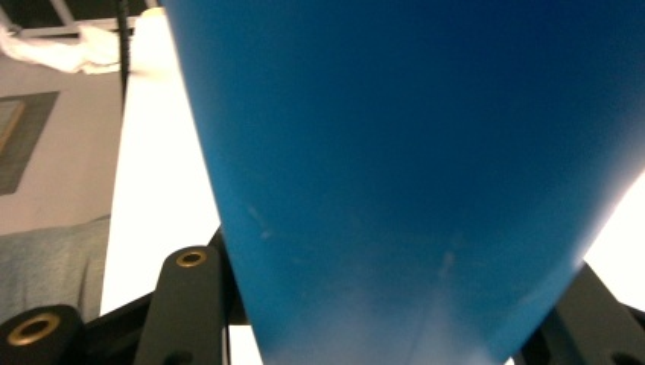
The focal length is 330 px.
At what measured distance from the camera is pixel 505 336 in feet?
0.220

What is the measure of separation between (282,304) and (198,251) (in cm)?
2.8

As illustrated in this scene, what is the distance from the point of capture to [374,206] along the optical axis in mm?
46

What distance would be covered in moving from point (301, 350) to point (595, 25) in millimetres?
75

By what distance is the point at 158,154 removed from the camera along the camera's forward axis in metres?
0.315

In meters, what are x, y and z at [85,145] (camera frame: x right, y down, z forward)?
(-0.901, -0.141, 1.253)

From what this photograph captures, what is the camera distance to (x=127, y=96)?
0.374 meters

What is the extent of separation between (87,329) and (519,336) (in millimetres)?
88

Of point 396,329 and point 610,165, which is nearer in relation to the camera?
point 610,165

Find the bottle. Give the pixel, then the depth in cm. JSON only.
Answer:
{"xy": [411, 166], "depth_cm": 4.2}

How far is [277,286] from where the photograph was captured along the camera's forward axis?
0.203 feet

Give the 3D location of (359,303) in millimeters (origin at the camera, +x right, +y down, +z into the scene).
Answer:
(7, 22, 60)

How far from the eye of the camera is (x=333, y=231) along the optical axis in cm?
5.0

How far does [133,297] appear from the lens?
8.89 inches

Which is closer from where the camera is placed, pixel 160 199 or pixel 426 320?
pixel 426 320

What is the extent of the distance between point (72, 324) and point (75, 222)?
3.960 ft

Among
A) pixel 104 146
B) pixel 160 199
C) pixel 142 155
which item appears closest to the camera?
pixel 160 199

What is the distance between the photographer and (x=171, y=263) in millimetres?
76
